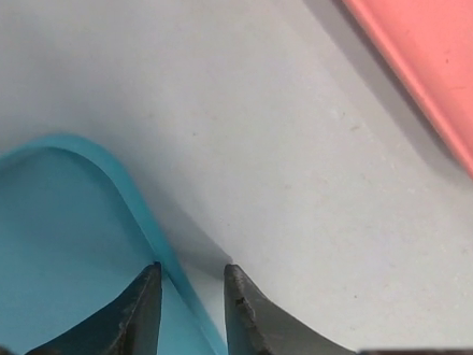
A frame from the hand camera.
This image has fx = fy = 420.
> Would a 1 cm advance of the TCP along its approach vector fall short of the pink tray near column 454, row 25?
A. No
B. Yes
B
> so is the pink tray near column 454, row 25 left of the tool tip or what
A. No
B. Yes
A
